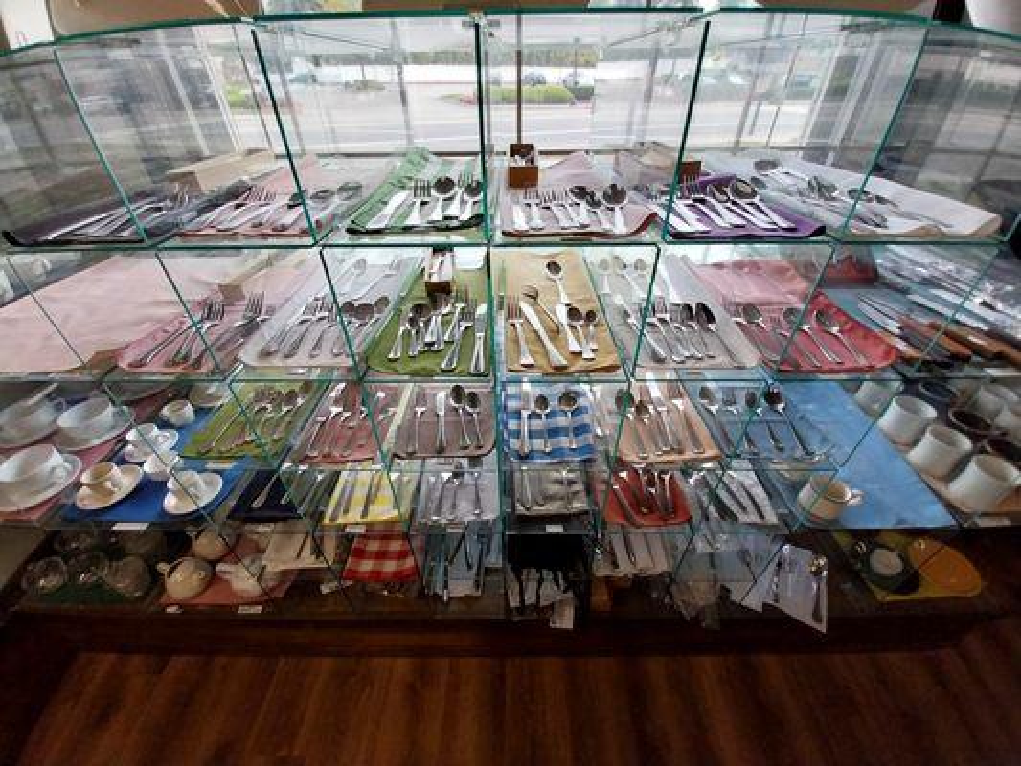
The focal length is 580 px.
camera depth of the surface at (958, 219): 3.2 ft
sensor-to-beige placemat seen at (548, 295) distance: 4.0 ft
depth at the fork seen at (458, 337): 3.7 ft
